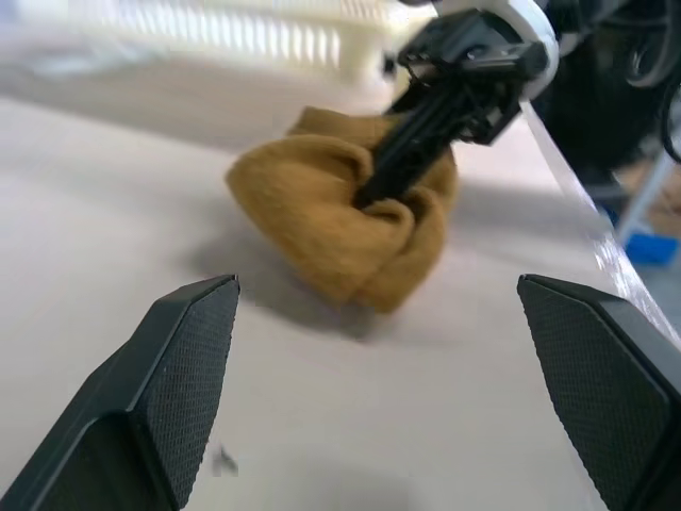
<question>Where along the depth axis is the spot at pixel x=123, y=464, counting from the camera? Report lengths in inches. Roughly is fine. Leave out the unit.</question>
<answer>2</answer>
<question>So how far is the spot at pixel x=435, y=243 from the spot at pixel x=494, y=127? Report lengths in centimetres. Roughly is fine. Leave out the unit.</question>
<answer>6</answer>
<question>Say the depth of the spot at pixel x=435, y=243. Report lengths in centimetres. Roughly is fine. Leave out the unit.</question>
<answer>17</answer>
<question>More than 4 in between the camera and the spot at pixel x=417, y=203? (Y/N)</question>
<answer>Y</answer>
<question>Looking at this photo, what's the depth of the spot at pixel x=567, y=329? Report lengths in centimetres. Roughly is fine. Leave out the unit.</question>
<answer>8</answer>
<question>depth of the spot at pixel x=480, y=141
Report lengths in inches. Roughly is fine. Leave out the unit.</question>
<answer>8</answer>
